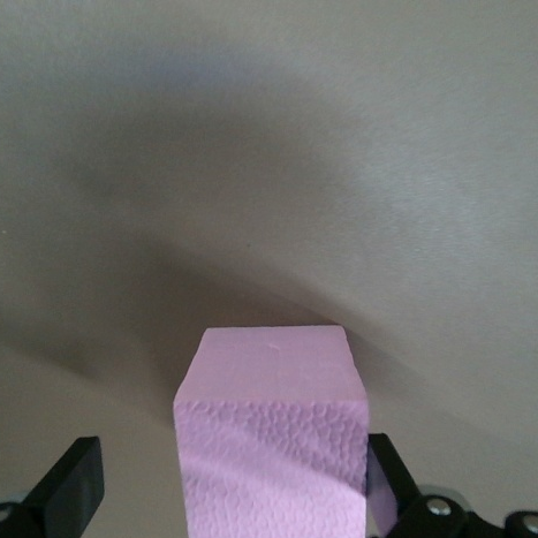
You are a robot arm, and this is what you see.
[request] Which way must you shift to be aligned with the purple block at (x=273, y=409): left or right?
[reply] Right.
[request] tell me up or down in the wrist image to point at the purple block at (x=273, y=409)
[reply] Up.
